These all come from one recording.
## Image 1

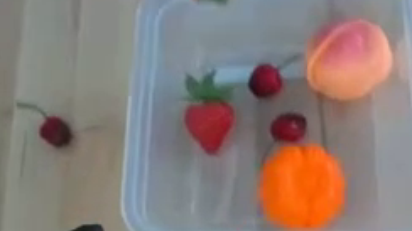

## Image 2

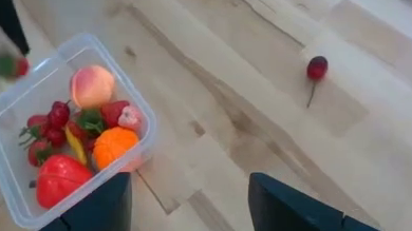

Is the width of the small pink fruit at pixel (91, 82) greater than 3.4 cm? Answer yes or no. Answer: Yes.
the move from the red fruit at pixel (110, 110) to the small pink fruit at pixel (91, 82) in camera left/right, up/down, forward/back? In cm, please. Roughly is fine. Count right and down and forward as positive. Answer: (-2, -3, 1)
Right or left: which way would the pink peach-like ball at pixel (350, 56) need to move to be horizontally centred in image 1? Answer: left
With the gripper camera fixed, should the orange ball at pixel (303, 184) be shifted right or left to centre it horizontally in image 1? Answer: left
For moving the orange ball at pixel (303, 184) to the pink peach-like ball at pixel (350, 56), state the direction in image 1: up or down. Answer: up
